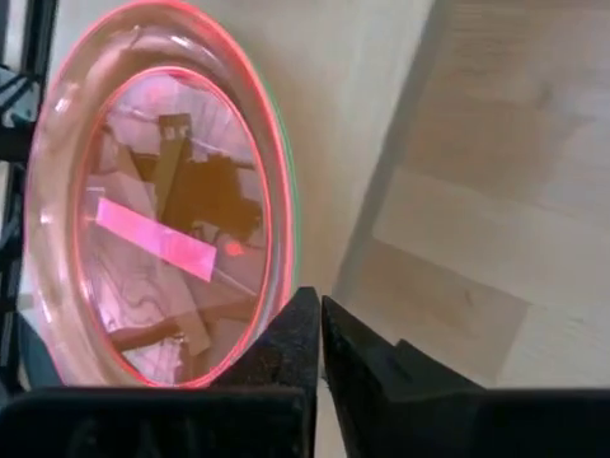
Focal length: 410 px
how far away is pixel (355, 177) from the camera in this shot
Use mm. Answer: 111 millimetres
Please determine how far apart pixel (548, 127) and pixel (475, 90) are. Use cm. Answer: 4.1 centimetres
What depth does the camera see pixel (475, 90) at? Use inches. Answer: 9.1 inches
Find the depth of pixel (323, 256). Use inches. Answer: 4.7 inches
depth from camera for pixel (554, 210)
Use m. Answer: 0.212 metres
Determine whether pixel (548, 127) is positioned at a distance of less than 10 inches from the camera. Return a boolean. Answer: true
